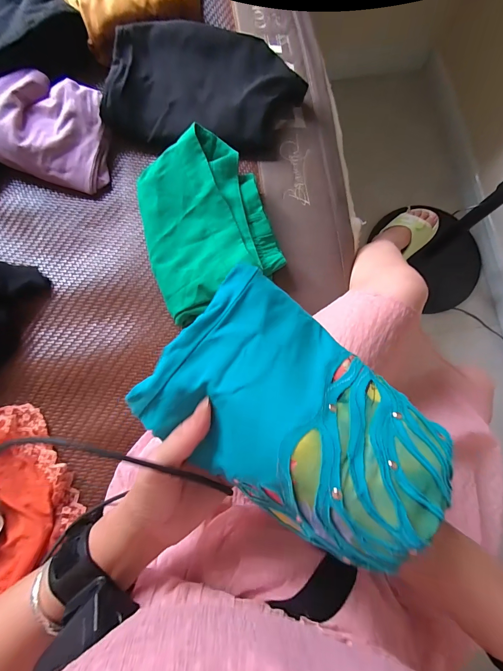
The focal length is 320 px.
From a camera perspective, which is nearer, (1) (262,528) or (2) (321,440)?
(2) (321,440)

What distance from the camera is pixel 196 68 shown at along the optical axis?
494 mm

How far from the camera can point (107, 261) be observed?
48.2 cm

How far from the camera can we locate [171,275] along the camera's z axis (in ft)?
1.489

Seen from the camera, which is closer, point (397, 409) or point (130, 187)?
point (397, 409)

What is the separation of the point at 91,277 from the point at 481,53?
48.69 inches

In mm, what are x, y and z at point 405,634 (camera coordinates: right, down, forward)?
(137, 266, 281)

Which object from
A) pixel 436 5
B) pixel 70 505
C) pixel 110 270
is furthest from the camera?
pixel 436 5

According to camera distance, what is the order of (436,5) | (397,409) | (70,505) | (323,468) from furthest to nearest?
(436,5) → (70,505) → (397,409) → (323,468)

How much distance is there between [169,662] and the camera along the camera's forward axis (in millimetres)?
152

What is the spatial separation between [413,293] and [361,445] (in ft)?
0.837

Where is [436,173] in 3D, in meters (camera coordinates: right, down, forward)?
(0.616, -0.537, 1.053)

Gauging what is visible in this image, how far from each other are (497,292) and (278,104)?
893 mm

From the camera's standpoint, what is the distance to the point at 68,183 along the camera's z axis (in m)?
0.490

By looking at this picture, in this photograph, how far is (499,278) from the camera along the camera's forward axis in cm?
96.3

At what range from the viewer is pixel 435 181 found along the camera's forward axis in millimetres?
1058

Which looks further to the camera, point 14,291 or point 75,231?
point 75,231

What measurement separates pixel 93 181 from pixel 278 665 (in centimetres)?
58.6

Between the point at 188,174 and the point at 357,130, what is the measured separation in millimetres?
934

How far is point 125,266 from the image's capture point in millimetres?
481

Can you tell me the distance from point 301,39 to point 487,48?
0.735 metres

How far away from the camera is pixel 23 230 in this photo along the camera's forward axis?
49.7cm

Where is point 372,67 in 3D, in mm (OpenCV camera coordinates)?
(394, -870, 1029)
